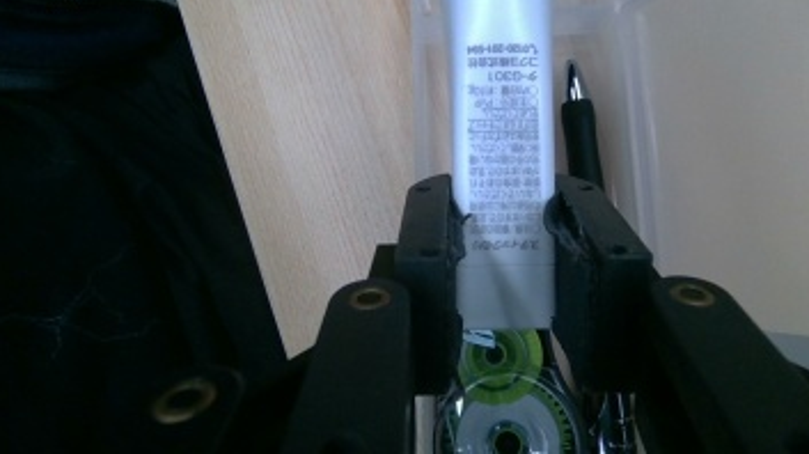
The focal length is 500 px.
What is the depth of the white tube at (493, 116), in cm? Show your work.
True size ≈ 1.9 cm
Edge pixels: (452, 116), (551, 116)
Apparent size = 551 − 452 = 99 px
Depth = focal length × true size ÷ apparent size = 500 × 1.9 ÷ 99 = 9.6 cm
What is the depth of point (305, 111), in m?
0.192
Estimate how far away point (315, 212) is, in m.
0.187
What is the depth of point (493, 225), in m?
0.094
